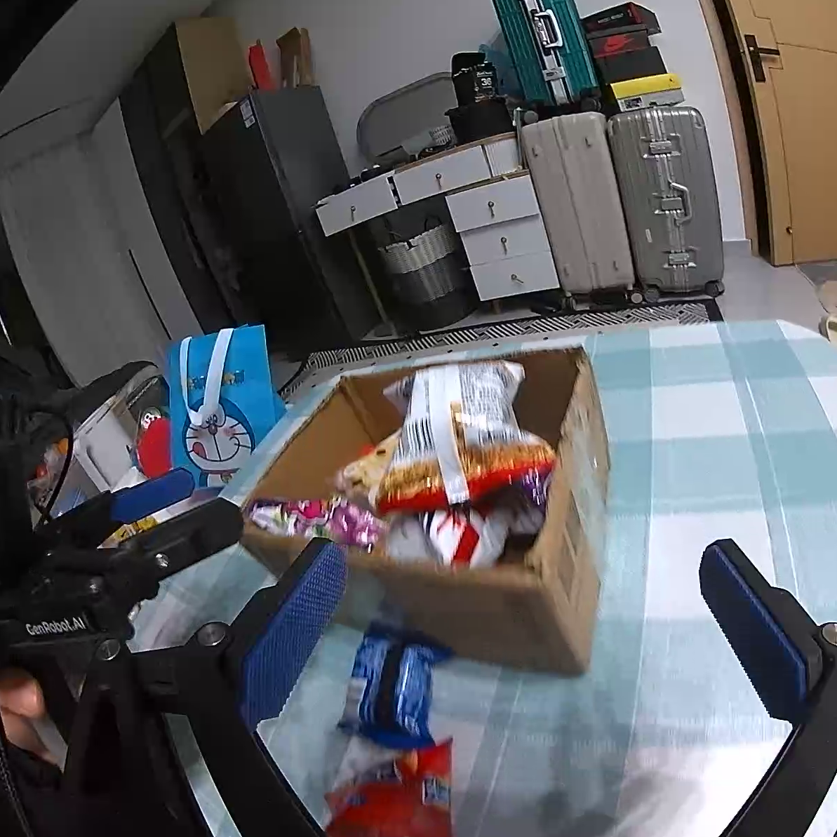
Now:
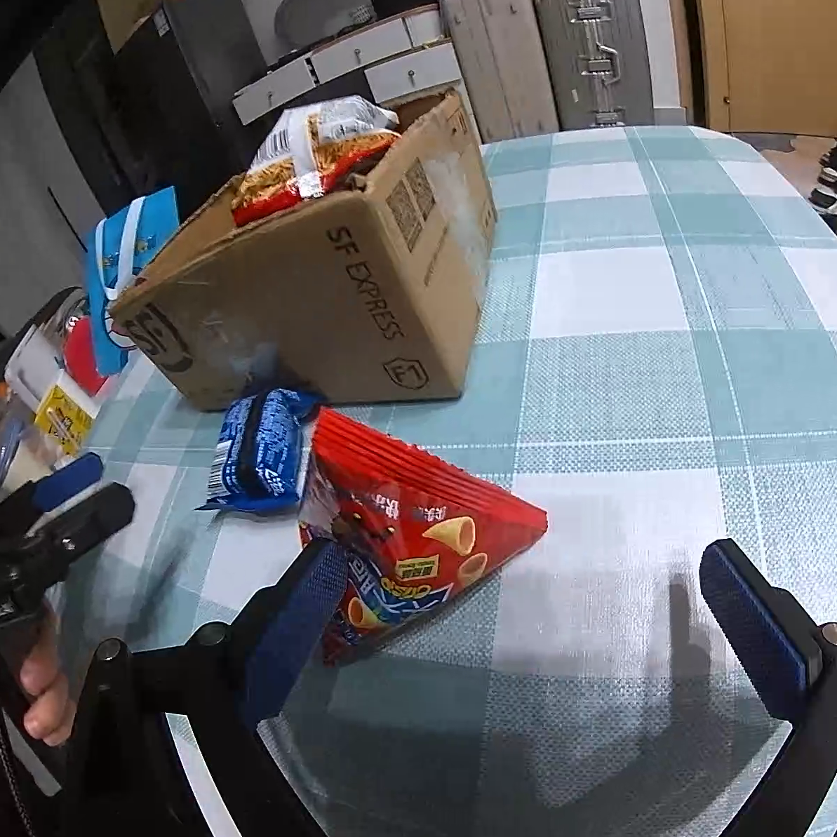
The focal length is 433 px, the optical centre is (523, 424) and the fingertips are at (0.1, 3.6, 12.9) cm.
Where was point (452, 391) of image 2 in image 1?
[577, 669]
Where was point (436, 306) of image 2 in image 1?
[576, 619]
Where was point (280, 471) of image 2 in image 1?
[416, 717]
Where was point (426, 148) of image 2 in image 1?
[575, 468]
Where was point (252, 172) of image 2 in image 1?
[398, 465]
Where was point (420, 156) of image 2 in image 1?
[572, 486]
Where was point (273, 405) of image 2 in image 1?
[409, 662]
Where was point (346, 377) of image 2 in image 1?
[483, 650]
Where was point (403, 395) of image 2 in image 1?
[534, 668]
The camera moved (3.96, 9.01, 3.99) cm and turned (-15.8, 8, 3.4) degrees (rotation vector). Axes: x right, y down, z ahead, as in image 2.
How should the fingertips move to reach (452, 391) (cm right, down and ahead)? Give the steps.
In image 1: (577, 669)
Lens distortion: too large to triangulate
Estimated depth ≈ 20.4 cm
Right of the camera = (x - centre x) × depth / focal length = (452 - 523) × 20.4 / 433 = -3.3 cm
Down from the camera = (y - centre y) × depth / focal length = (391 - 424) × 20.4 / 433 = -1.6 cm
Offset = (right, down, depth) - fingertips = (-3.3, -1.6, 20.4) - (0.1, 3.6, 12.9) = (-3.4, -5.2, 7.5) cm
If I closed now, would that point be between the fingertips? no
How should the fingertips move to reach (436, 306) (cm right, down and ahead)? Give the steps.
In image 1: (576, 619)
Lens distortion: too large to triangulate
Estimated depth ≈ 17.6 cm
Right of the camera ≈ -3.7 cm
Down from the camera ≈ -5.0 cm
Offset = (right, down, depth) - fingertips = (-3.7, -5.0, 17.6) - (0.1, 3.6, 12.9) = (-3.8, -8.6, 4.7) cm
If I closed now, would that point be between the fingertips? no
